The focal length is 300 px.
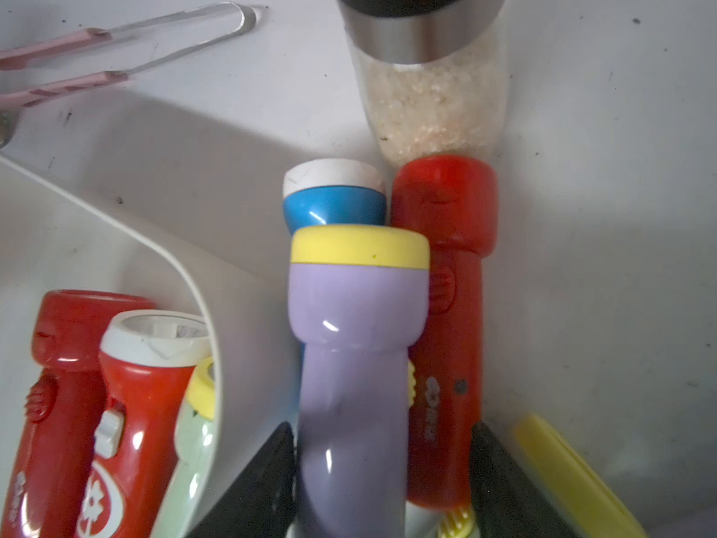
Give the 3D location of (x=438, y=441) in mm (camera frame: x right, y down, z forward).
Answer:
(28, 56, 104)

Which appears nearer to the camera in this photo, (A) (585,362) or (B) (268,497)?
(B) (268,497)

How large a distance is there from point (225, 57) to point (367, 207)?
6.73 inches

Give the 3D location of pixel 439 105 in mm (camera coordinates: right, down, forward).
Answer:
(29, -53, 103)

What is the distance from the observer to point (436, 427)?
0.10 m

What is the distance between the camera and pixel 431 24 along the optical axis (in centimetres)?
7.7

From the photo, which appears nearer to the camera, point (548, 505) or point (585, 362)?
point (548, 505)

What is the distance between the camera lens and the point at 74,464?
6.01 inches

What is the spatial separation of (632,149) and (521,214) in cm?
5.6

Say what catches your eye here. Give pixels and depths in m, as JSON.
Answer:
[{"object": "lilac flashlight", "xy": [355, 349], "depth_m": 0.085}, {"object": "red flashlight", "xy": [448, 302], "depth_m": 0.109}]

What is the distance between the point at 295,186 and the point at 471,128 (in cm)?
7.3

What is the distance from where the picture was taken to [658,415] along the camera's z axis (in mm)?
112

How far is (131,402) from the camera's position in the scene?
137mm

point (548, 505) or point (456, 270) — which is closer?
point (548, 505)

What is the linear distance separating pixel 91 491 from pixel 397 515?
0.14 m

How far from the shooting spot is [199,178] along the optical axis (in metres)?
0.20

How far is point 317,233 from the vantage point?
0.282 feet

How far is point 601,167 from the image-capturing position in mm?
131
